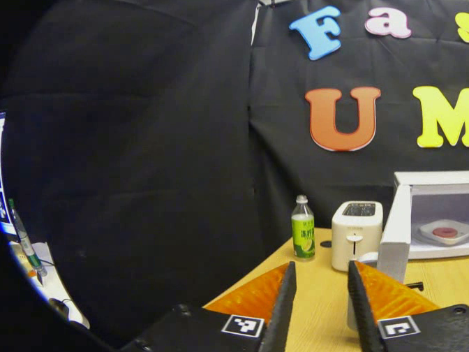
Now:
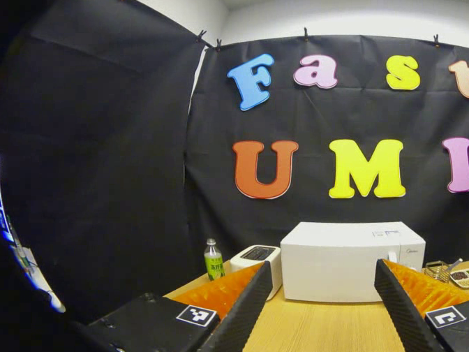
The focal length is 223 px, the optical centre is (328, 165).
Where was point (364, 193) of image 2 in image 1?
[453, 142]
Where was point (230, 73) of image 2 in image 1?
[293, 25]
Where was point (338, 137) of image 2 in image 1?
[421, 84]
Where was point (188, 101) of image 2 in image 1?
[248, 54]
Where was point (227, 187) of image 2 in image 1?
[300, 140]
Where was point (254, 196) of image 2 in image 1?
[333, 148]
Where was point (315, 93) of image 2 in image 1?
[391, 42]
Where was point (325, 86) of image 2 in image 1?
[400, 36]
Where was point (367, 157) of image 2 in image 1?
[452, 105]
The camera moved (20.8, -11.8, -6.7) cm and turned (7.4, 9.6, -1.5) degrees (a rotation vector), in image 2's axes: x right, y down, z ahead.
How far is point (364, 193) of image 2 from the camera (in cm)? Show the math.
In image 1: (453, 142)
Lens distortion: too large to triangulate
Depth by eye ≈ 93.9 cm
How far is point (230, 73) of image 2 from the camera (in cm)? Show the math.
In image 1: (293, 25)
Lens distortion: too large to triangulate
Depth by eye ≈ 100.2 cm
